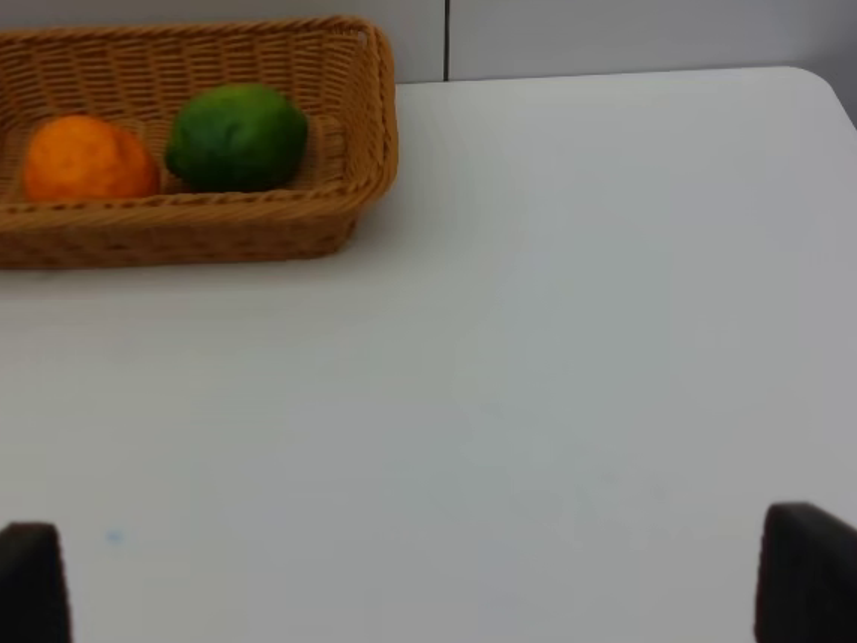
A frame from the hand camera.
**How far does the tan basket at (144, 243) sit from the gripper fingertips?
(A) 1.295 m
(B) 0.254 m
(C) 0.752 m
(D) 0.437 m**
(D)

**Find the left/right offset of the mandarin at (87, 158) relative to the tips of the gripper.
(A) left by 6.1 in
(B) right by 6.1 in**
(A)

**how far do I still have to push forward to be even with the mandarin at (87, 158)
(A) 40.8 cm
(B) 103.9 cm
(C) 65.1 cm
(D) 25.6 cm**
(A)

